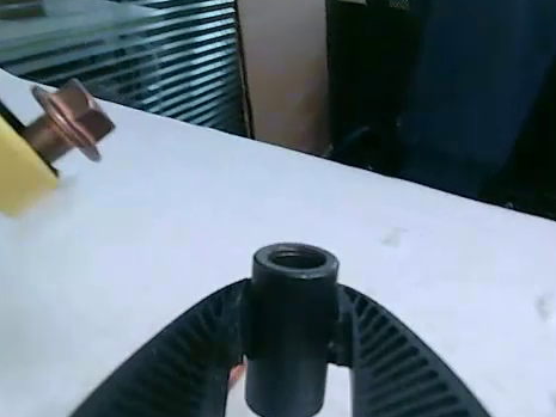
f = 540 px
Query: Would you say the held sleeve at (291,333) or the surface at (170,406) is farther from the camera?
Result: The held sleeve at (291,333)
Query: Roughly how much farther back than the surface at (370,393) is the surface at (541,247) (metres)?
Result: ~0.328 meters
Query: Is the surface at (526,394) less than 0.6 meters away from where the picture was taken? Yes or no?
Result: Yes
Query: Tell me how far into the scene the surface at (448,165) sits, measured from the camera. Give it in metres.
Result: ~0.605 meters
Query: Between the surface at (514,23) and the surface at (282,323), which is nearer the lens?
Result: The surface at (282,323)
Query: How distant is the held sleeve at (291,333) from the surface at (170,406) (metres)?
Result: ~0.035 meters
